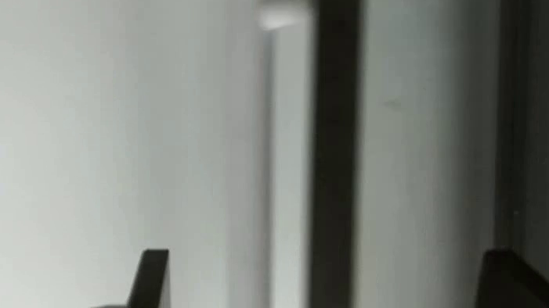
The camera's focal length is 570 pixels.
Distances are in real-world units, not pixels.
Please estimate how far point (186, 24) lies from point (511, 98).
7.6 in
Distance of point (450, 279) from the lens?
14.2 in
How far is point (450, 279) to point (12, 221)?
10.1 in
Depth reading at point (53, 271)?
9.7 in
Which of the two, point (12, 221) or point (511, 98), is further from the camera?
Point (511, 98)
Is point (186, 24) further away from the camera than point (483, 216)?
No
